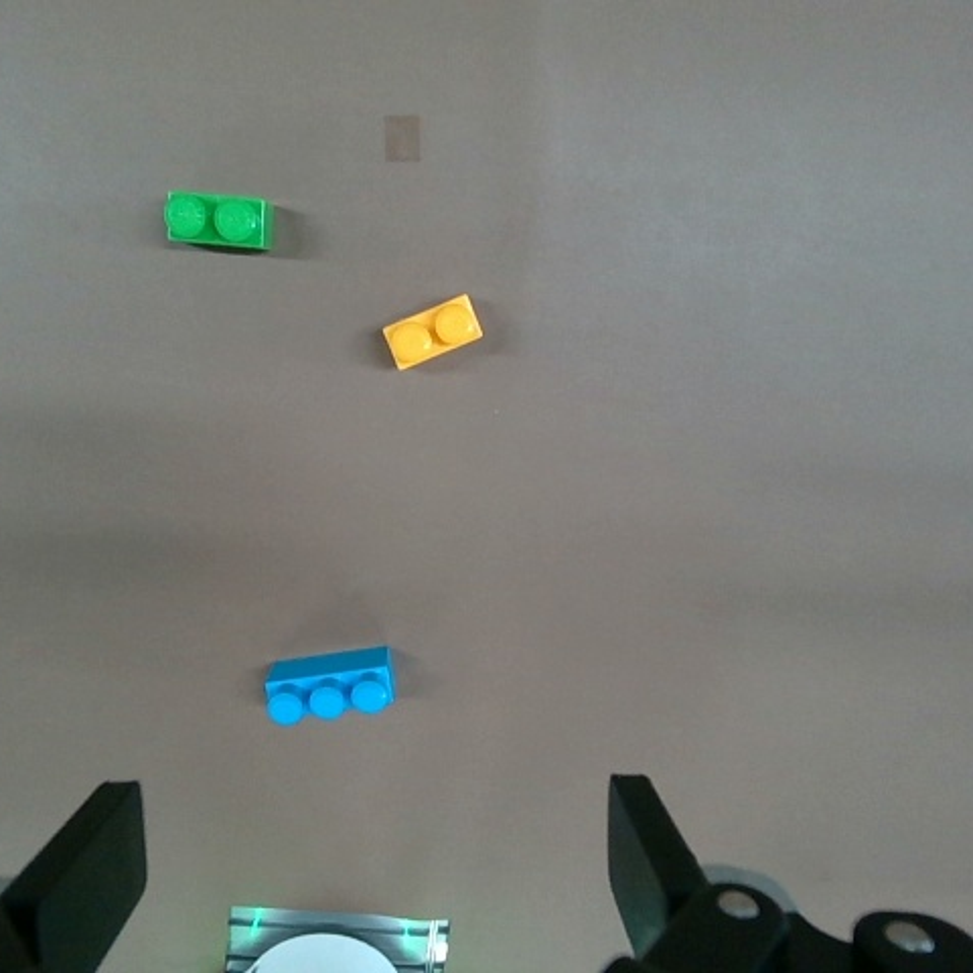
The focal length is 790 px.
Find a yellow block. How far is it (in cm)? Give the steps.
Position in the image: (434, 331)
Endpoints: (390, 350), (475, 315)
Size in pixels = √((475 - 390)² + (350 - 315)²) = 92 px
Physical size ≈ 6.1 cm
Distance = focal length · physical size / size in pixels = 790 · 6.1 / 92 = 52.4 cm
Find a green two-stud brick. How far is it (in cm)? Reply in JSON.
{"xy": [217, 215], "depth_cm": 50.0}
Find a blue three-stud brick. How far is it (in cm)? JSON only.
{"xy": [327, 688], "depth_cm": 59.0}
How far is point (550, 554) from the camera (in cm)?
61.9
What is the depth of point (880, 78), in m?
0.54
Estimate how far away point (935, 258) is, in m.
0.57
